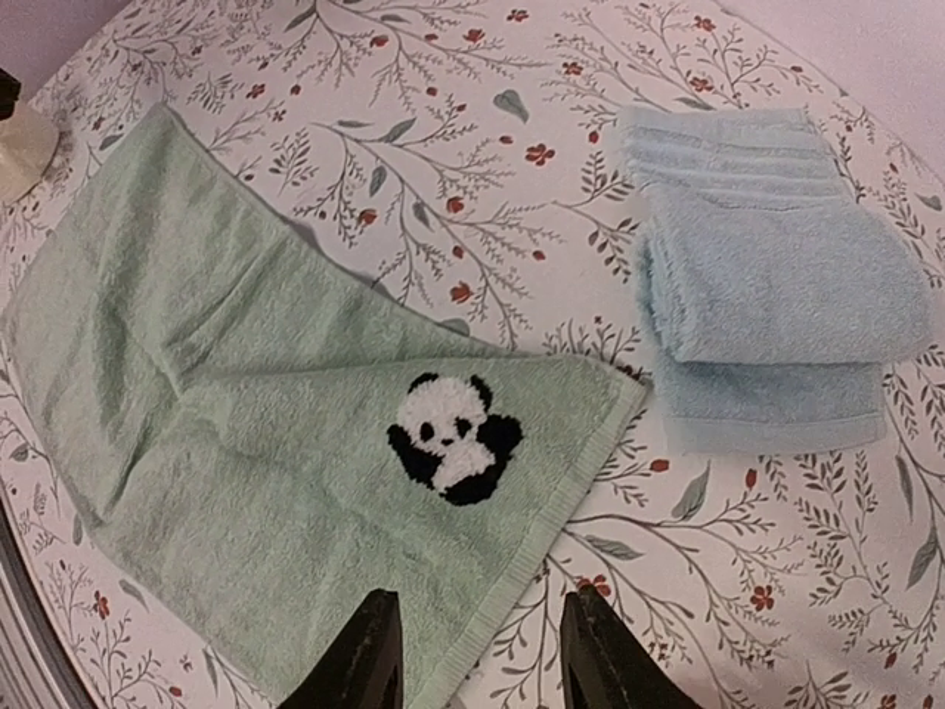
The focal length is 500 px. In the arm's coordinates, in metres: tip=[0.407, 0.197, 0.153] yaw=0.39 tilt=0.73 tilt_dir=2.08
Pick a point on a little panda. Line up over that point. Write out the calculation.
Little panda: at (454, 449)
Spot straight below the gripper: (514, 542)
Offset right in the picture ≈ -0.028 m
Offset up in the picture ≈ 0.047 m
Picture right, in the arm's axes = (cos(yaw), sin(yaw)) = (cos(0.39), sin(0.39)) = (0.925, 0.380)
Picture up, in the arm's axes = (-sin(yaw), cos(yaw)) = (-0.380, 0.925)
Move = offset right · picture right + offset up · picture up = -0.028 · (0.925, 0.380) + 0.047 · (-0.380, 0.925) = (-0.044, 0.033) m
Target = tip + move = (0.407, 0.197) + (-0.044, 0.033) = (0.363, 0.230) m
Distance to move = √((-0.044)² + 0.033²) = 0.055 m
Lined up already (within 0.02 m)? 0.055 ≥ 0.02, so no
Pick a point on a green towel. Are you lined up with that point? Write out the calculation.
Green towel: at (276, 443)
Spot straight below the gripper: (514, 542)
Offset right in the picture ≈ -0.127 m
Offset up in the picture ≈ 0.051 m
Picture right, in the arm's axes = (cos(yaw), sin(yaw)) = (cos(0.39), sin(0.39)) = (0.925, 0.380)
Picture up, in the arm's axes = (-sin(yaw), cos(yaw)) = (-0.380, 0.925)
Move = offset right · picture right + offset up · picture up = -0.127 · (0.925, 0.380) + 0.051 · (-0.380, 0.925) = (-0.137, -0.001) m
Target = tip + move = (0.407, 0.197) + (-0.137, -0.001) = (0.270, 0.196) m
Distance to move = √((-0.137)² + (-0.001)²) = 0.137 m
Lined up (within 0.02 m)? 0.137 ≥ 0.02, so no
